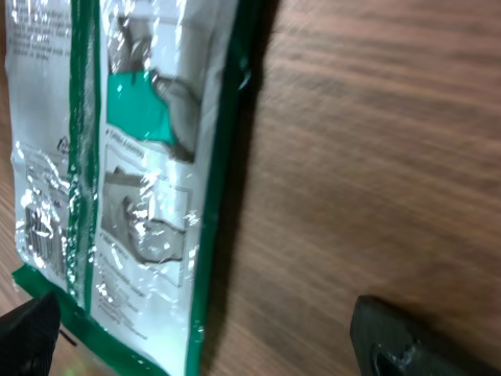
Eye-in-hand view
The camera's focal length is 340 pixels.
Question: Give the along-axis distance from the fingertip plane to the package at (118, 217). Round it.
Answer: Around 4 centimeters

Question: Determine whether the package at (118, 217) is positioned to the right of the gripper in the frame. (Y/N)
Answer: N

